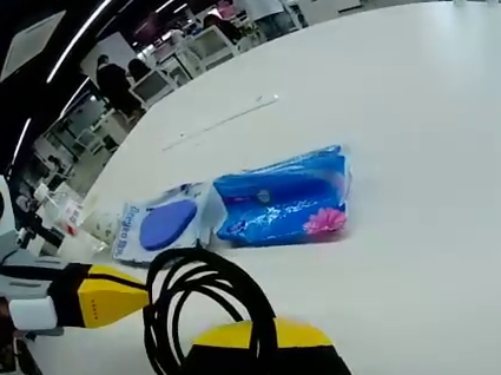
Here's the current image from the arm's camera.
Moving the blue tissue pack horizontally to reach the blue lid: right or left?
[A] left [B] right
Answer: [A]
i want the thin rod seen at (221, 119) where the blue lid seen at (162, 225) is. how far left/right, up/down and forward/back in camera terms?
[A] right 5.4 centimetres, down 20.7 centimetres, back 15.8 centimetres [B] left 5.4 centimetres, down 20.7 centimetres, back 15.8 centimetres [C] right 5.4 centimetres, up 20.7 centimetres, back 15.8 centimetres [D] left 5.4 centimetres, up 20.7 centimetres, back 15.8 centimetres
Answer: [B]
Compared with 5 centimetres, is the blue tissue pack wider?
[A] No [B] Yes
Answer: [B]
